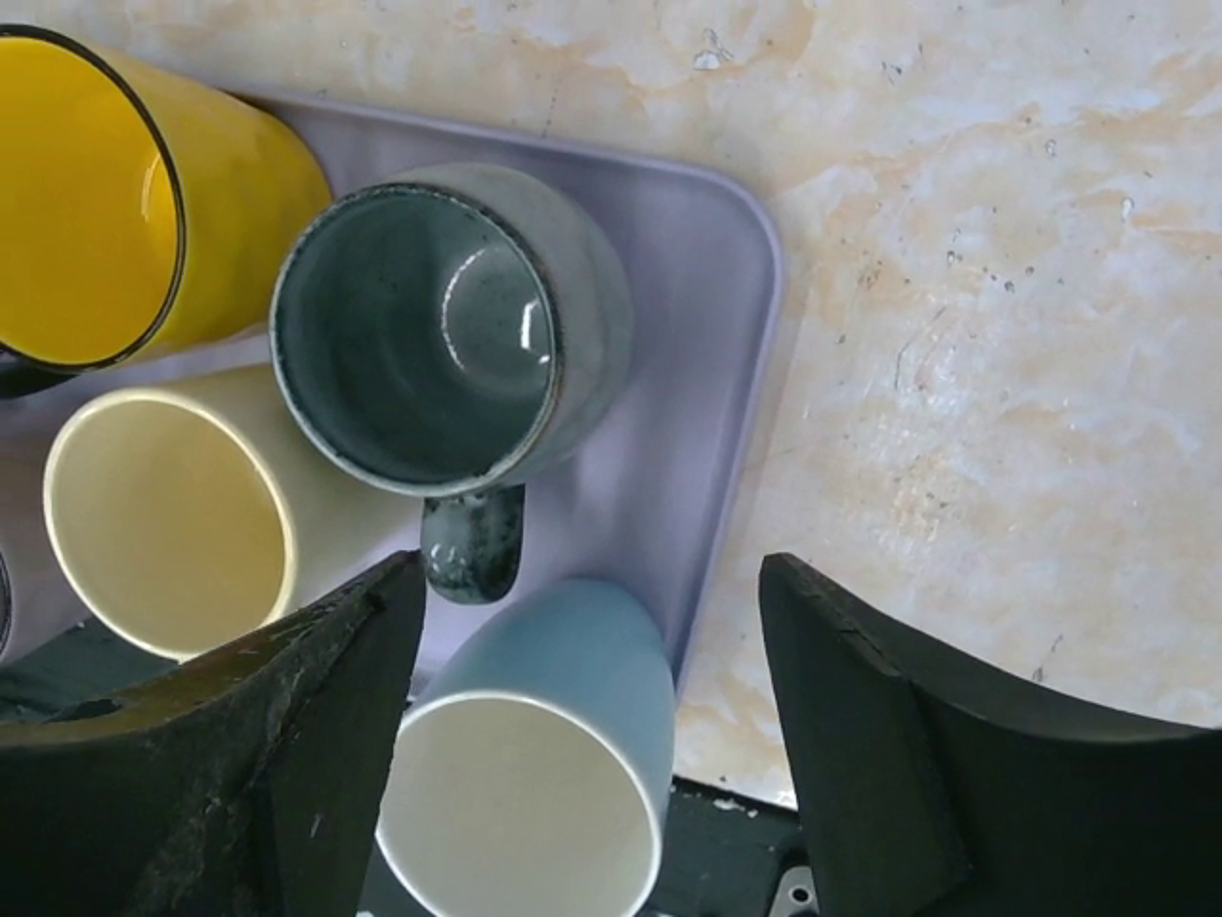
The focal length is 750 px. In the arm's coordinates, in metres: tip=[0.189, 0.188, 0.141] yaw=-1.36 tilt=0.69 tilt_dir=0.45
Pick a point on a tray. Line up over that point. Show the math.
Tray: pixel (634, 511)
Where the gripper would land: (665, 449)
Gap right in the image: about -0.011 m
Gap up in the image: about -0.024 m
Image right, in the arm's axes = (cos(yaw), sin(yaw)) = (cos(-1.36), sin(-1.36)) = (0.209, -0.978)
Image up, in the arm's axes = (-sin(yaw), cos(yaw)) = (0.978, 0.209)
Move = gap right * image right + gap up * image up = -0.011 * (0.209, -0.978) + (-0.024) * (0.978, 0.209) = (-0.026, 0.006) m
Goal = tip + move = (0.189, 0.188) + (-0.026, 0.006) = (0.163, 0.194) m
Length of the move = sqrt((-0.026)^2 + 0.006^2) = 0.027 m
Lined up before the move (within 0.02 m)? 0.027 >= 0.02, so no
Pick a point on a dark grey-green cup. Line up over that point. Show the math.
Dark grey-green cup: pixel (451, 306)
Where the gripper would land: (665, 449)
Gap right in the image: about -0.077 m
Gap up in the image: about 0.050 m
Image right, in the arm's axes = (cos(yaw), sin(yaw)) = (cos(-1.36), sin(-1.36)) = (0.209, -0.978)
Image up, in the arm's axes = (-sin(yaw), cos(yaw)) = (0.978, 0.209)
Move = gap right * image right + gap up * image up = -0.077 * (0.209, -0.978) + 0.050 * (0.978, 0.209) = (0.033, 0.086) m
Goal = tip + move = (0.189, 0.188) + (0.033, 0.086) = (0.222, 0.274) m
Length of the move = sqrt(0.033^2 + 0.086^2) = 0.092 m
Lined up before the move (within 0.02 m)? 0.092 >= 0.02, so no
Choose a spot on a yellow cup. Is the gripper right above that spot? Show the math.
Yellow cup: pixel (197, 228)
Where the gripper would land: (665, 449)
Gap right in the image: about -0.116 m
Gap up in the image: about 0.070 m
Image right, in the arm's axes = (cos(yaw), sin(yaw)) = (cos(-1.36), sin(-1.36)) = (0.209, -0.978)
Image up, in the arm's axes = (-sin(yaw), cos(yaw)) = (0.978, 0.209)
Move = gap right * image right + gap up * image up = -0.116 * (0.209, -0.978) + 0.070 * (0.978, 0.209) = (0.044, 0.128) m
Goal = tip + move = (0.189, 0.188) + (0.044, 0.128) = (0.233, 0.316) m
Length of the move = sqrt(0.044^2 + 0.128^2) = 0.135 m
Lined up (within 0.02 m)? 0.135 >= 0.02, so no
